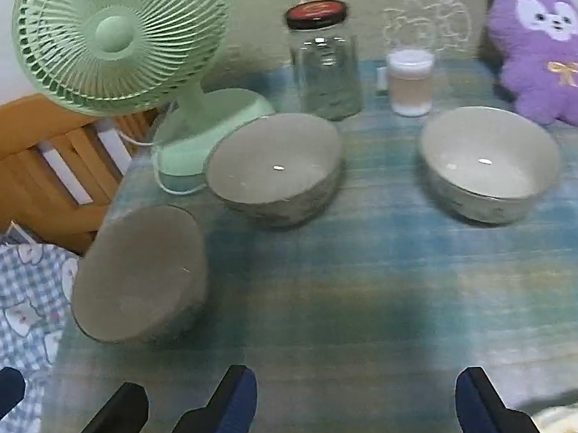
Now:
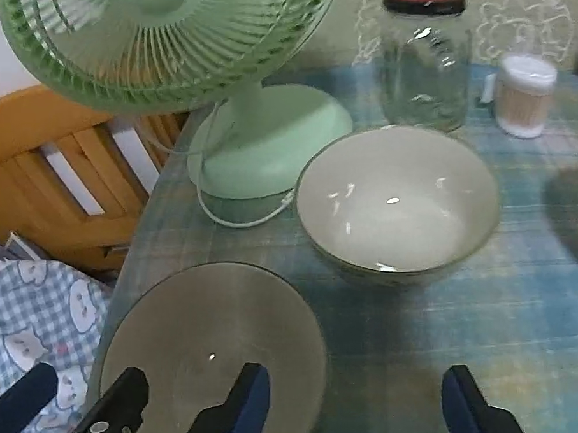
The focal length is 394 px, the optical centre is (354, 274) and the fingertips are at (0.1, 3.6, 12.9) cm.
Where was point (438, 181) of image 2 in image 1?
[309, 151]
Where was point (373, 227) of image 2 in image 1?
[262, 186]
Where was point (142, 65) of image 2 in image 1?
[107, 84]
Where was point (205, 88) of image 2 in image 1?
[153, 95]
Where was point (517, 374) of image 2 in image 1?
[362, 286]
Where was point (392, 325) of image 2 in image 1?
[273, 252]
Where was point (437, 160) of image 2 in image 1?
[308, 137]
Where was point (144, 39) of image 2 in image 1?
[107, 68]
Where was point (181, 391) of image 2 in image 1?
[116, 321]
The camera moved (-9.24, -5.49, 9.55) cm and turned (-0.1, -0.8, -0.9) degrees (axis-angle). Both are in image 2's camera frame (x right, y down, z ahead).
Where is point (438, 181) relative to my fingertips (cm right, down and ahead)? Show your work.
Same point in image 1: (309, 151)
Lens distortion: small
Without the rotation = (309, 151) rotated by (0.1, 0.8, 0.9) degrees = (316, 150)
Disparity in x = 316 - 438 = -122 px
Pixels from centre = 316 - 354 = -38 px
Depth = (focal length * move right - pixels from centre * move ahead) / disparity = (394 * (-9.24) - (-38) * 9.55) / (-122) = (-3640.56 - (-362.9)) / (-122) = -3277.66 / (-122) = 26.9 cm
Right of the camera: about 6.0 cm
Down from the camera: about -6.6 cm
Offset = (right, down, depth) - fingertips = (6.0, -6.6, 26.9) - (0.1, 3.6, 12.9) = (5.9, -10.2, 14.0) cm
Between the fingers? no
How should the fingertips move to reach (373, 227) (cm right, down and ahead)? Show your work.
Same point in image 1: (262, 186)
Lens distortion: small
Without the rotation = (262, 186) rotated by (0.1, 0.8, 0.9) degrees = (269, 184)
Disparity in x = 269 - 373 = -104 px
Pixels from centre = 269 - 354 = -85 px
Depth = (focal length * move right - pixels from centre * move ahead) / disparity = (394 * (-9.24) - (-85) * 9.55) / (-104) = (-3640.56 - (-811.75)) / (-104) = -2828.81 / (-104) = 27.2 cm
Right of the camera = (x - centre x) * depth / focal length = (373 - 354) * 27.2 / 394 = 1.3 cm
Down from the camera = (y - centre y) * depth / focal length = (227 - 274) * 27.2 / 394 = -3.2 cm
Offset = (right, down, depth) - fingertips = (1.3, -3.2, 27.2) - (0.1, 3.6, 12.9) = (1.2, -6.8, 14.3) cm
Between the fingers? no
